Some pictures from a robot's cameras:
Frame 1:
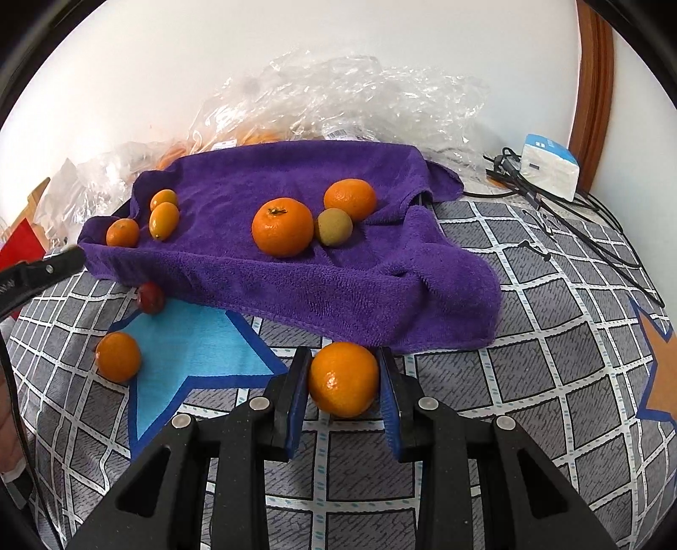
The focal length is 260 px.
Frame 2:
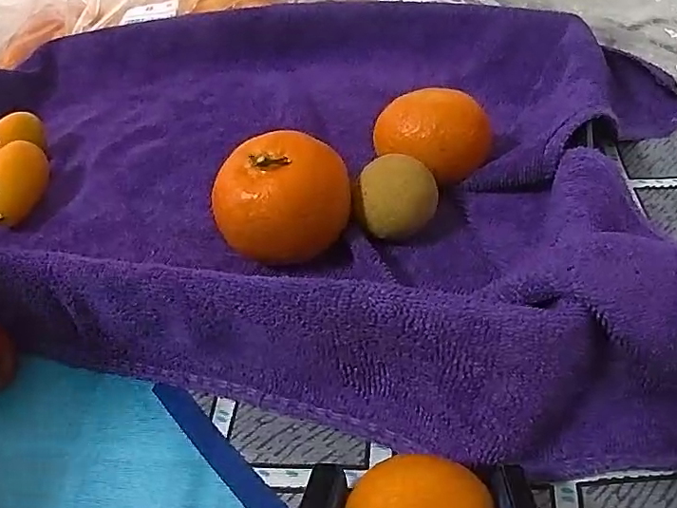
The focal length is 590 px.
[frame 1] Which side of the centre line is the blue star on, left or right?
left
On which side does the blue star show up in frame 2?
left
